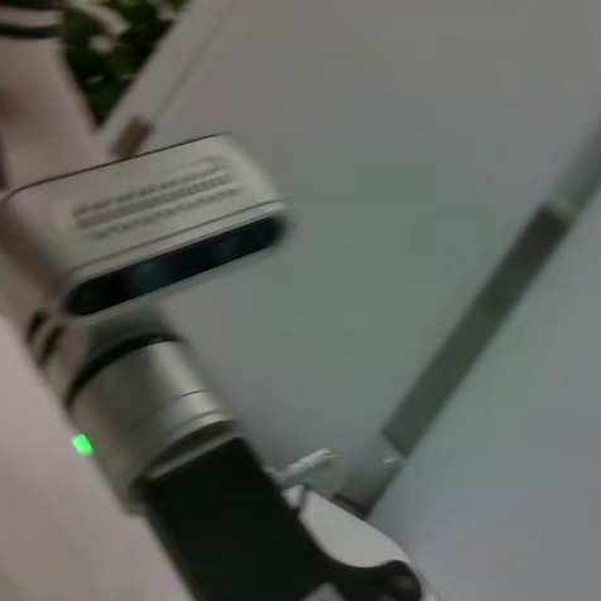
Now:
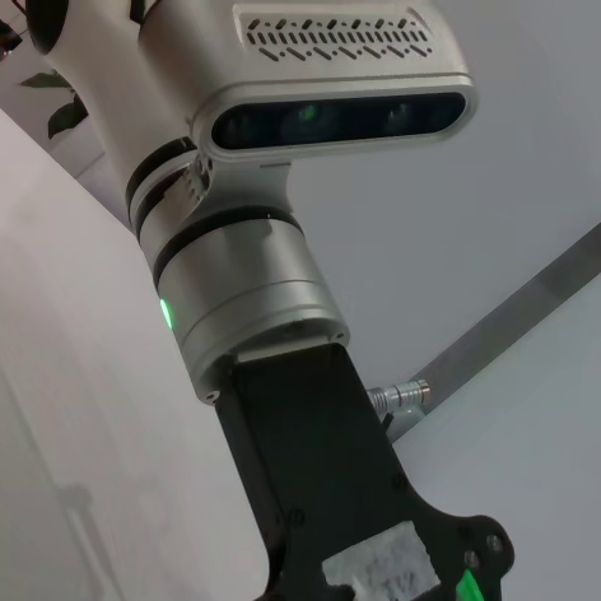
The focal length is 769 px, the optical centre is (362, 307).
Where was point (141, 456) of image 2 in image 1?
[111, 577]
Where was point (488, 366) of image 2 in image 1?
[449, 397]
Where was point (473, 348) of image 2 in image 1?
[430, 384]
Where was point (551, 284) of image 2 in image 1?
[487, 306]
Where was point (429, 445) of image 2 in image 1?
[412, 487]
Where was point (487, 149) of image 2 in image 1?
[392, 199]
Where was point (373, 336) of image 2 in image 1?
[334, 397]
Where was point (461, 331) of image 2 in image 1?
[415, 371]
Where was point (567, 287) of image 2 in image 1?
[502, 305]
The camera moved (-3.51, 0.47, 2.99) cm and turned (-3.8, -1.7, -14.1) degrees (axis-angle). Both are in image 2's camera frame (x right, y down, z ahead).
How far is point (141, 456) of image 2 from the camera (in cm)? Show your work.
In image 1: (111, 577)
Lens distortion: small
With the camera's turn undone = (111, 577) rotated by (3.8, 1.7, 14.1) degrees = (90, 455)
Parallax in x = 90 - 141 = -51 px
Pixels from centre = 90 - 362 = -272 px
Depth = (focal length * move right - pixels from centre * move ahead) / parallax = (769 * (-3.51) - (-272) * 2.99) / (-51) = (-2699.19 - (-813.28)) / (-51) = -1885.91 / (-51) = 37.0 cm
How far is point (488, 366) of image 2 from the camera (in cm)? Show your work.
In image 1: (449, 397)
Lens distortion: small
With the camera's turn undone = (449, 397) rotated by (3.8, 1.7, 14.1) degrees = (453, 368)
Parallax in x = 453 - 488 = -35 px
Pixels from centre = 453 - 362 = 91 px
Depth = (focal length * move right - pixels from centre * move ahead) / parallax = (769 * (-3.51) - 91 * 2.99) / (-35) = (-2699.19 - 272.09) / (-35) = -2971.28 / (-35) = 84.9 cm
